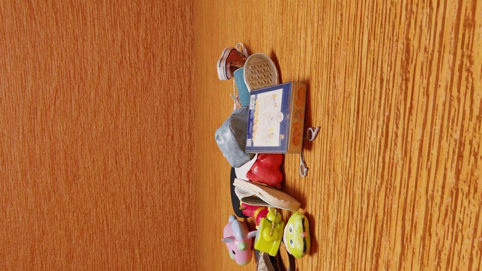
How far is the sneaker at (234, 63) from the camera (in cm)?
111.2
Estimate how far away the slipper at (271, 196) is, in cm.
83.0
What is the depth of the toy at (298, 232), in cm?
72.3
